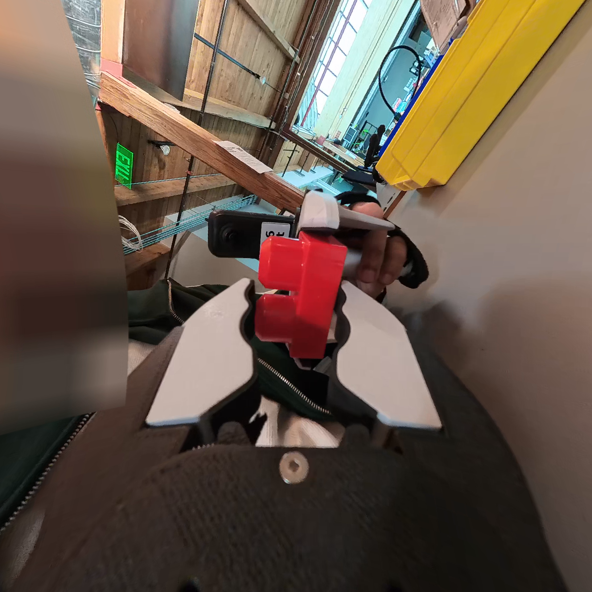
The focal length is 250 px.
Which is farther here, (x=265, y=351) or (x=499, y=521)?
(x=265, y=351)

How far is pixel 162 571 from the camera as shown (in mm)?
38

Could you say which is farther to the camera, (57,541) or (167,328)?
(167,328)

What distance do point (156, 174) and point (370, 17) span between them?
523.5 centimetres

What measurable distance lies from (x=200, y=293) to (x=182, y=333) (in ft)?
1.06

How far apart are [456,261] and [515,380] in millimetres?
142

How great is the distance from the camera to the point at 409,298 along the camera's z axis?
0.28 m

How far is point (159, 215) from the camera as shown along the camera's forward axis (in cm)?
406.6

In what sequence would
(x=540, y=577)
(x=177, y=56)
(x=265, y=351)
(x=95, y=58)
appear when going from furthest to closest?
(x=177, y=56) → (x=95, y=58) → (x=265, y=351) → (x=540, y=577)

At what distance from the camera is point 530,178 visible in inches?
8.04

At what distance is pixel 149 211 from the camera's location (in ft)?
12.53

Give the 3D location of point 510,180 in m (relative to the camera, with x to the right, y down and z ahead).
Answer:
(0.199, -0.107, 0.230)

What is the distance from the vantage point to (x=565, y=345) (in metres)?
0.11

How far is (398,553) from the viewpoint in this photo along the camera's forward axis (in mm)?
40

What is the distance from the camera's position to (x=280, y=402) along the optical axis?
269 millimetres

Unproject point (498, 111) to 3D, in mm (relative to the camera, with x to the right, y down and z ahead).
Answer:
(281, -255, 344)
